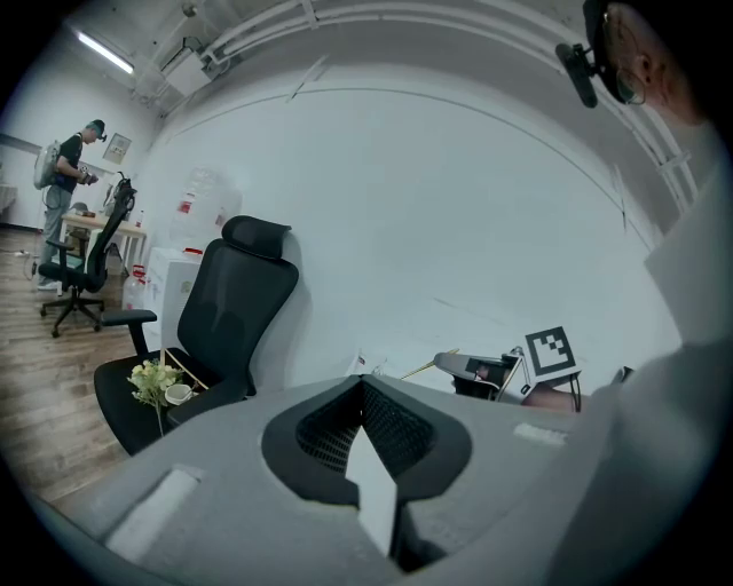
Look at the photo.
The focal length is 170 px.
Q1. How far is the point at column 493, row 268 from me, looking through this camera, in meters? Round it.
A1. 0.60 meters or so.

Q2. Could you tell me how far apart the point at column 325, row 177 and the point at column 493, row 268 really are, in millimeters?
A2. Roughly 834 millimeters in a straight line.

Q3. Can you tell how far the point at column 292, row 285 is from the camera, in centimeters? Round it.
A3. Roughly 63 centimeters.

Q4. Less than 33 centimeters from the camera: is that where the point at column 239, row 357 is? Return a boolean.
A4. False

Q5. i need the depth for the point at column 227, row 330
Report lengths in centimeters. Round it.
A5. 58 centimeters.

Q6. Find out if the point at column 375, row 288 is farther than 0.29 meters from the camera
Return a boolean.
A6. True

